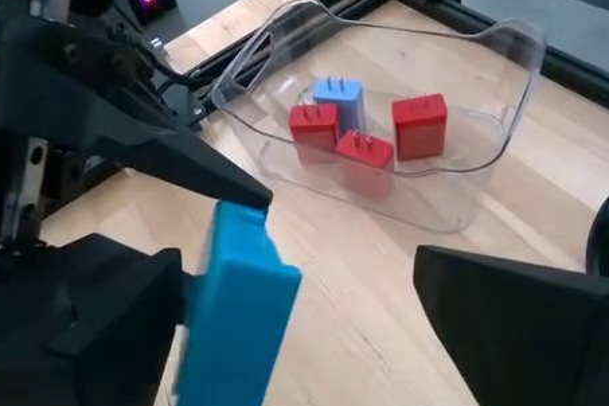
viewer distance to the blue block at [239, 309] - 8 centimeters
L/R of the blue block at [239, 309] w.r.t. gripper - left
